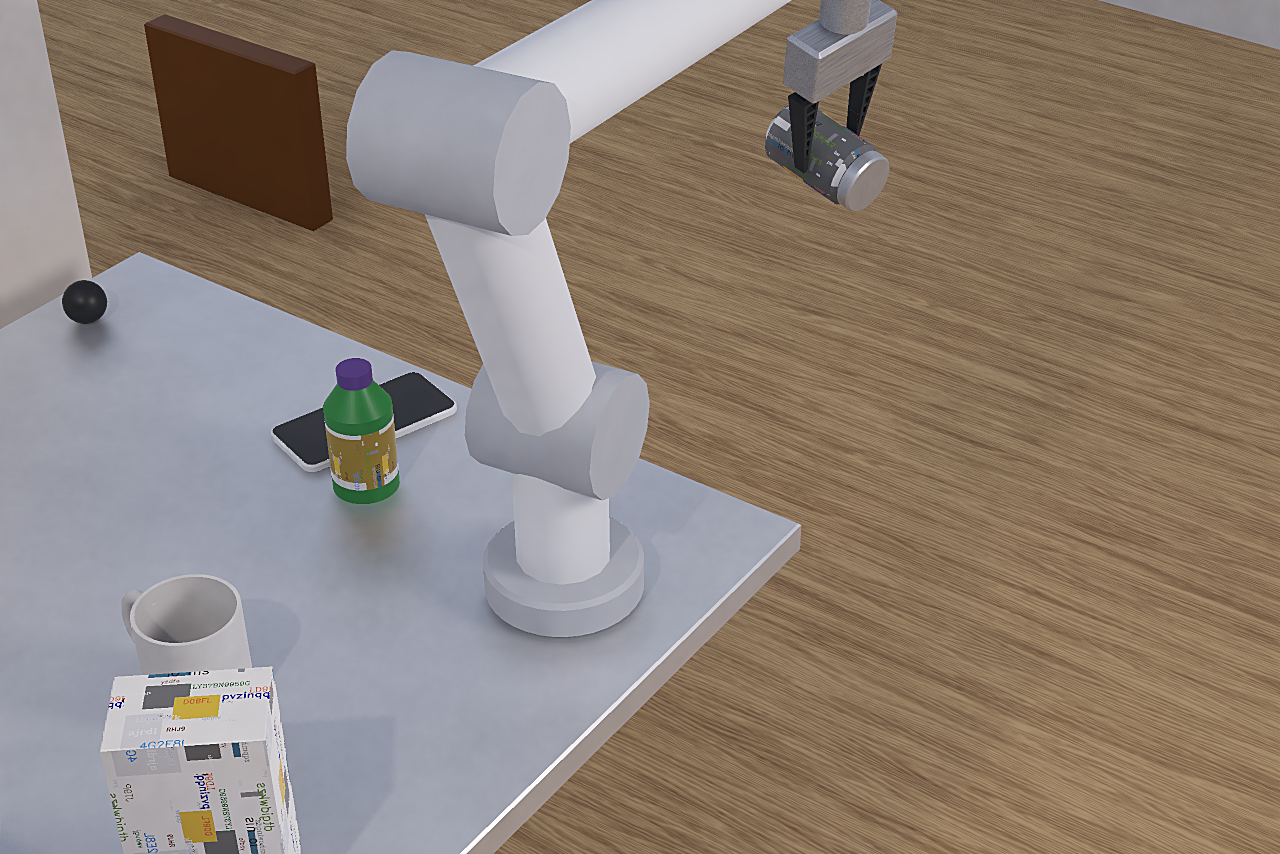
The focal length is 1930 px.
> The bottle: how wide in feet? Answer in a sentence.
Width-wise, the bottle comes in at 0.2 feet.
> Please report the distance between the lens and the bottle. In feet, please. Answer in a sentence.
Measured from the camera, the bottle is 5.3 feet away.
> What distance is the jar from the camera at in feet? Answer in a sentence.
From where the picture was taken, the jar is about 6.0 feet away.
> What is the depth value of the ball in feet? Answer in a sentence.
From where the picture was taken, the ball is about 6.1 feet away.
